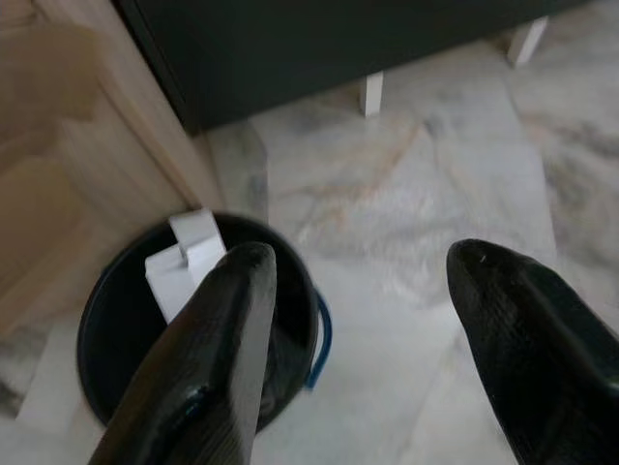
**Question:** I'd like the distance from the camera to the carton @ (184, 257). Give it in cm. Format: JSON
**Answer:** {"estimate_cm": 52.2}

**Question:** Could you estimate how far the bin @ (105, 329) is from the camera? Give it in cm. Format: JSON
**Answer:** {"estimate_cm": 48.8}

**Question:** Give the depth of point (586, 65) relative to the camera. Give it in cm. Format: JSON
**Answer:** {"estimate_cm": 92.7}

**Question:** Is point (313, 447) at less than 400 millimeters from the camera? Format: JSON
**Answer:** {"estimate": false}

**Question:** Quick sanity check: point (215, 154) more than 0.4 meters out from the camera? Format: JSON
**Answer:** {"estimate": true}

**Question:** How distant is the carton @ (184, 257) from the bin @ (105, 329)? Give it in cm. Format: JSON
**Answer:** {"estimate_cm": 12.8}

